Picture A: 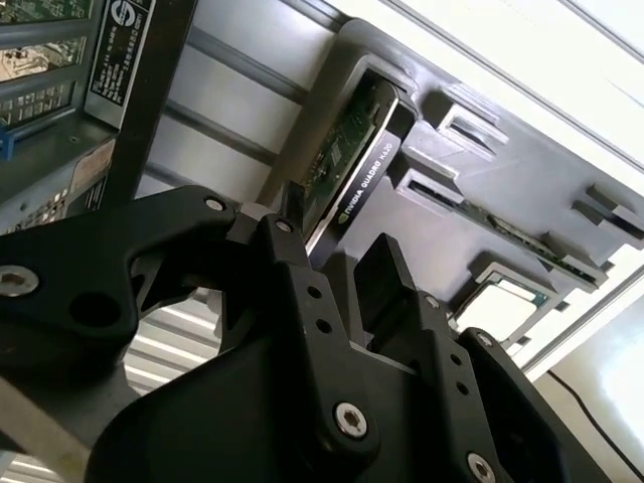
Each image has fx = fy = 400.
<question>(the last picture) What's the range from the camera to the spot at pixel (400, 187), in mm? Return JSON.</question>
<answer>{"value_mm": 203}</answer>
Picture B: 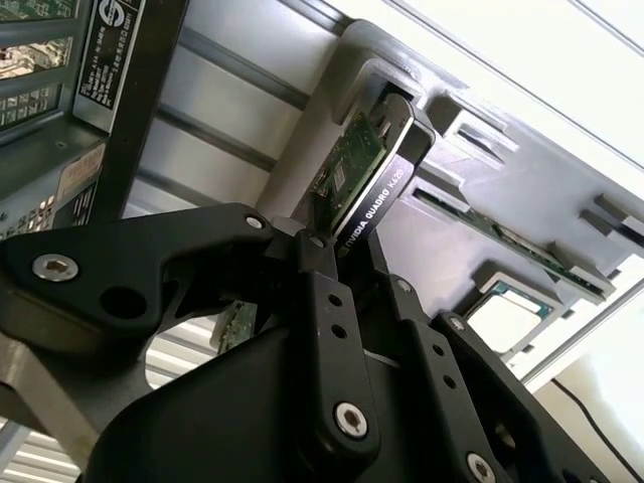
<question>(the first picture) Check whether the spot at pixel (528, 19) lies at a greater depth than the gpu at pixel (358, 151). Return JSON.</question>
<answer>{"value": true}</answer>
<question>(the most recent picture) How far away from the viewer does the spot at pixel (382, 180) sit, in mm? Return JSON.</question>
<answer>{"value_mm": 131}</answer>
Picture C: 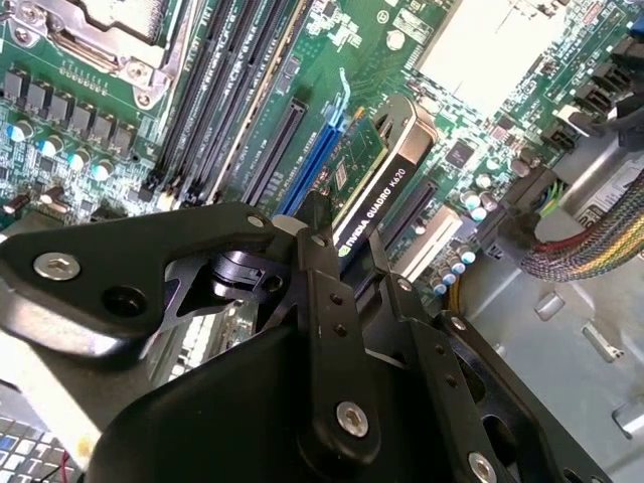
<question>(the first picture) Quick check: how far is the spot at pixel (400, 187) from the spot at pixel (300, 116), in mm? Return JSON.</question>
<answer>{"value_mm": 65}</answer>
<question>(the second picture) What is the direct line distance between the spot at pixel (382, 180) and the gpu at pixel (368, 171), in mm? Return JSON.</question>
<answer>{"value_mm": 5}</answer>
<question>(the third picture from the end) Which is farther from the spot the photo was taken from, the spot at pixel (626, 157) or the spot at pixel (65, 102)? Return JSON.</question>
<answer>{"value": "spot at pixel (626, 157)"}</answer>
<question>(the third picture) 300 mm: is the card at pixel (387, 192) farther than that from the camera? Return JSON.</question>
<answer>{"value": false}</answer>
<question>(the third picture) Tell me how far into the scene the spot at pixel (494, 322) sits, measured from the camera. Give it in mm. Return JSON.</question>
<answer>{"value_mm": 215}</answer>
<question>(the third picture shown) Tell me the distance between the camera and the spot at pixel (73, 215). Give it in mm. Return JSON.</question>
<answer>{"value_mm": 225}</answer>
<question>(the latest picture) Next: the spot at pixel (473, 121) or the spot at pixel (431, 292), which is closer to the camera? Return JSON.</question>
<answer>{"value": "spot at pixel (473, 121)"}</answer>
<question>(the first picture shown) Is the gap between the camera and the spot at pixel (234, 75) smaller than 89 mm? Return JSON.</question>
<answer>{"value": false}</answer>
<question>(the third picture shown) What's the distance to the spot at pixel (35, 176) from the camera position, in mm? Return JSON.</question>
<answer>{"value_mm": 213}</answer>
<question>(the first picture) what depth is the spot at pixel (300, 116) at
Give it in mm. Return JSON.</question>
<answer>{"value_mm": 212}</answer>
